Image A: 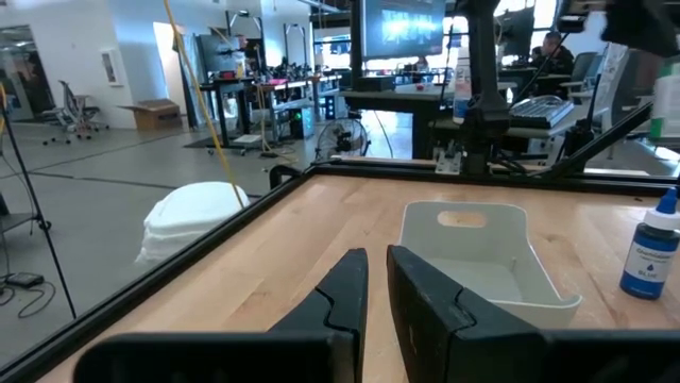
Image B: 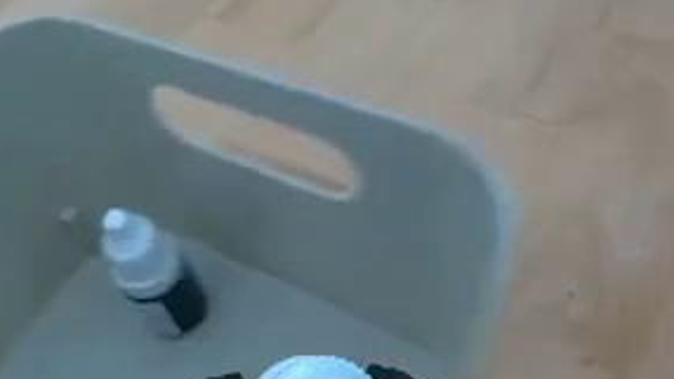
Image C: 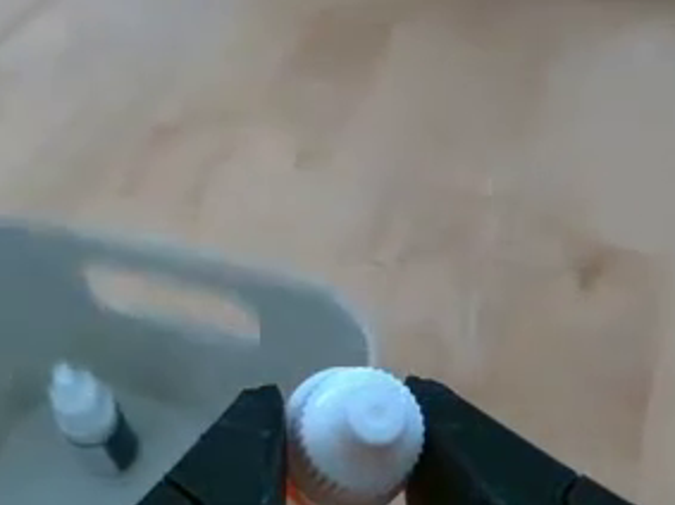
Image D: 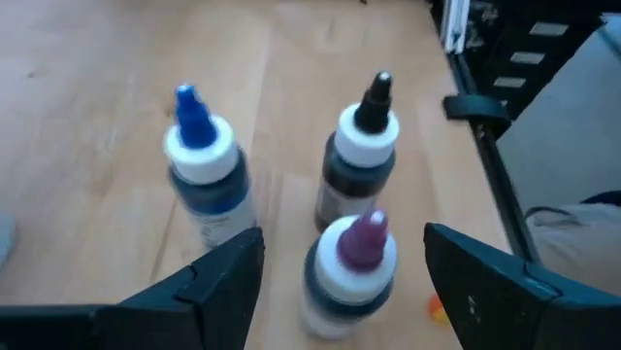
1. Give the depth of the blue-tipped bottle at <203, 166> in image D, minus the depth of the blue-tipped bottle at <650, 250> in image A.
-22.6 cm
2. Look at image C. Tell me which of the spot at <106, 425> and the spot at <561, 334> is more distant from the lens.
The spot at <561, 334>
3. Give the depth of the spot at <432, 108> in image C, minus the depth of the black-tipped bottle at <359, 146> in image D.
23.6 cm
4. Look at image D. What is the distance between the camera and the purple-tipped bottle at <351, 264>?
9.8 cm
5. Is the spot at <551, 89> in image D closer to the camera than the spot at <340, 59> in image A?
Yes
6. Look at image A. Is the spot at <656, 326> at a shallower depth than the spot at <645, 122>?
Yes
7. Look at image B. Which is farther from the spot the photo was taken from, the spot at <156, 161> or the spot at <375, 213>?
The spot at <156, 161>
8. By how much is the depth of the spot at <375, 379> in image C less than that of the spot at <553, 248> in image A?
38.2 cm
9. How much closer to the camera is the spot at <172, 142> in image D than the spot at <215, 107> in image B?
14.7 cm
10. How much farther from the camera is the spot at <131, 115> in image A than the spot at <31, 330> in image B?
543.3 cm
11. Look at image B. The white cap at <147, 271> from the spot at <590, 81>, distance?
14.9 cm
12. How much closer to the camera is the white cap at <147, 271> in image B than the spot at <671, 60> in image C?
19.0 cm
